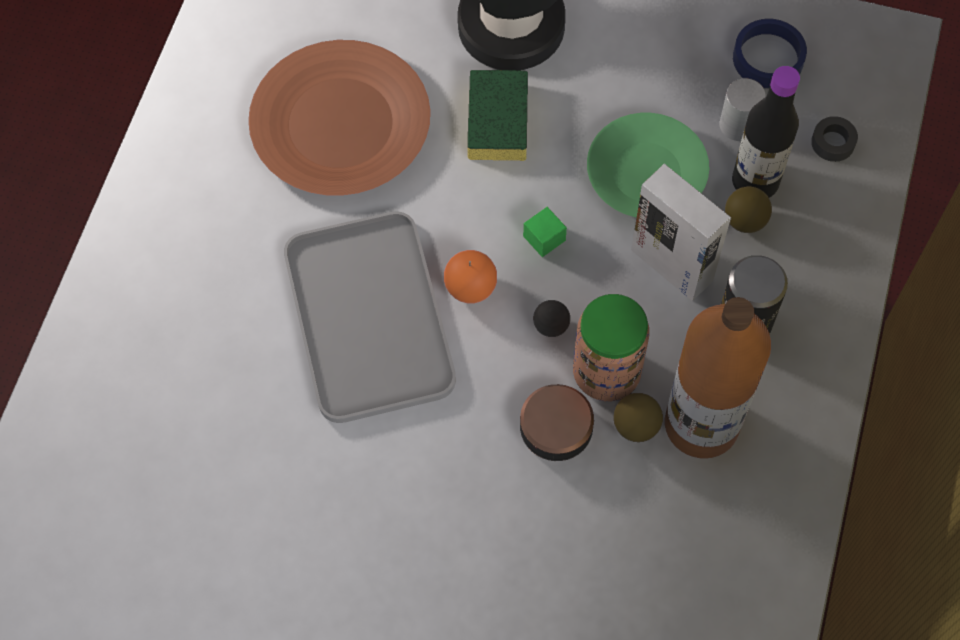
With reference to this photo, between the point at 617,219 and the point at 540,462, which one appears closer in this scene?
the point at 540,462

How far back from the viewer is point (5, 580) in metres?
1.778

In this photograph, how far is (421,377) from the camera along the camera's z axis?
6.140 feet

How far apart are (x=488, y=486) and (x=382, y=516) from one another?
4.96 inches

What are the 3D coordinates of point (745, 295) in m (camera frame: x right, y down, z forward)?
(0.298, -0.028, 1.780)

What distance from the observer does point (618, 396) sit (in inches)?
72.57

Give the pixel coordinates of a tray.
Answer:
[369, 317]

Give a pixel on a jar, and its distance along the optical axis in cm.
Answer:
[610,347], 173.8 cm

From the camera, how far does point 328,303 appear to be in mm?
1913

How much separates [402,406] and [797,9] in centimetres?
75.8

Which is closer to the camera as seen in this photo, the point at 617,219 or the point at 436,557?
the point at 436,557

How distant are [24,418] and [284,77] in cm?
54.2

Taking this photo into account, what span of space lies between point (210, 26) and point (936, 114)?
1588 mm

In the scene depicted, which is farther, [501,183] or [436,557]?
[501,183]

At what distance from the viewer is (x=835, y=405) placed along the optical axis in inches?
73.00

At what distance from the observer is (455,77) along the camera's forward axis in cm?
204.8

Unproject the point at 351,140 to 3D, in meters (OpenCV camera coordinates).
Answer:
(-0.163, -0.227, 2.006)

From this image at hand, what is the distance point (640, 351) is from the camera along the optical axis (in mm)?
1756

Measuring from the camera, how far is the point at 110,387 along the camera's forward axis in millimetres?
1874
